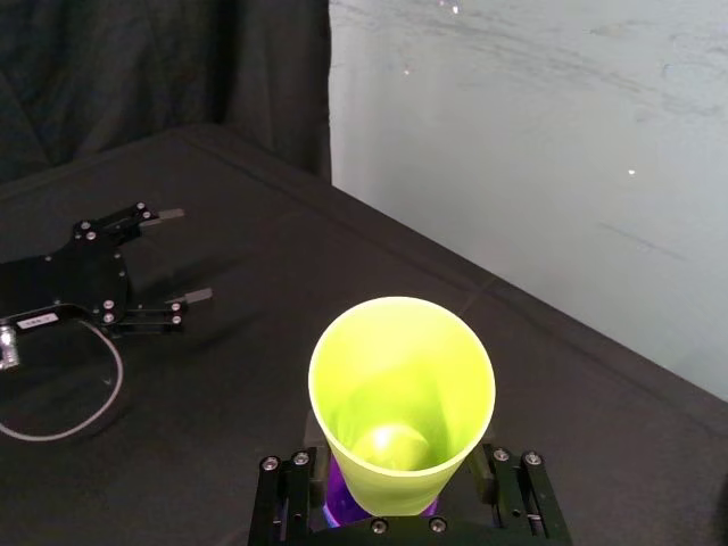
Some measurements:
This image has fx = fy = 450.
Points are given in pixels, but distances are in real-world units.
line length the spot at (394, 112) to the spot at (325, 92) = 5 inches
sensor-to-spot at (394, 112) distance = 33 inches
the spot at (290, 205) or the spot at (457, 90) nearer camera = The spot at (290, 205)
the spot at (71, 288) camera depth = 12 inches
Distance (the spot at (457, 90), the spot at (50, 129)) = 24 inches
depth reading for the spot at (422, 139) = 32 inches
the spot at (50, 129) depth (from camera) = 25 inches
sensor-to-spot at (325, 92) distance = 30 inches
